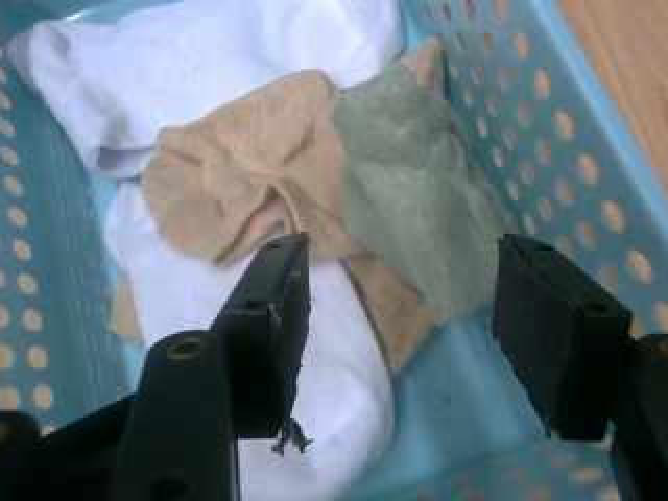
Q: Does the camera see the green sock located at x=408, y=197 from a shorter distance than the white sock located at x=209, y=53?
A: yes
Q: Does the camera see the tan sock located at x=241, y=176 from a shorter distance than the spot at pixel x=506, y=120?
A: no
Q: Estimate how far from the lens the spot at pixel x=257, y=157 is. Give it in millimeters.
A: 190 millimeters
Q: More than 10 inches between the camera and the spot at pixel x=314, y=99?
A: no
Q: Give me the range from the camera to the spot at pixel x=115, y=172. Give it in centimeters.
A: 20.7 centimeters
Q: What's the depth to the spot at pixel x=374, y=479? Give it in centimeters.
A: 16.9 centimeters
